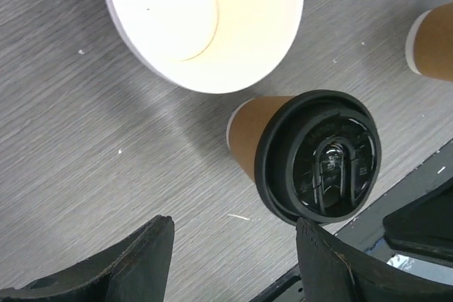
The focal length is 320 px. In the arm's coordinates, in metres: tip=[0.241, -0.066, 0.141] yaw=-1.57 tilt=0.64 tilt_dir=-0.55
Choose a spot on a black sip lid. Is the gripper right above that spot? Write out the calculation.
Black sip lid: at (318, 155)
Where the gripper would land: (176, 155)
Error right in the image: about 0.058 m
Error up in the image: about 0.022 m
Image right, in the arm's axes = (cos(yaw), sin(yaw)) = (cos(-1.57), sin(-1.57)) = (0.001, -1.000)
Image up, in the arm's axes = (-sin(yaw), cos(yaw)) = (1.000, 0.001)
Move = error right * image right + error up * image up = 0.058 * (0.001, -1.000) + 0.022 * (1.000, 0.001) = (0.022, -0.058) m
New position = tip + move = (0.241, -0.066) + (0.022, -0.058) = (0.263, -0.124) m
Distance to move = sqrt(0.022^2 + (-0.058)^2) = 0.062 m
Lined up (within 0.02 m)? 0.062 >= 0.02, so no
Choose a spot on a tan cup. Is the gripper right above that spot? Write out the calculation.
Tan cup: at (449, 40)
Where the gripper would land: (176, 155)
Error right in the image: about 0.220 m
Error up in the image: about 0.094 m
Image right, in the arm's axes = (cos(yaw), sin(yaw)) = (cos(-1.57), sin(-1.57)) = (0.001, -1.000)
Image up, in the arm's axes = (-sin(yaw), cos(yaw)) = (1.000, 0.001)
Move = error right * image right + error up * image up = 0.220 * (0.001, -1.000) + 0.094 * (1.000, 0.001) = (0.094, -0.220) m
New position = tip + move = (0.241, -0.066) + (0.094, -0.220) = (0.335, -0.286) m
Distance to move = sqrt(0.094^2 + (-0.220)^2) = 0.239 m
Lined up (within 0.02 m)? 0.239 >= 0.02, so no
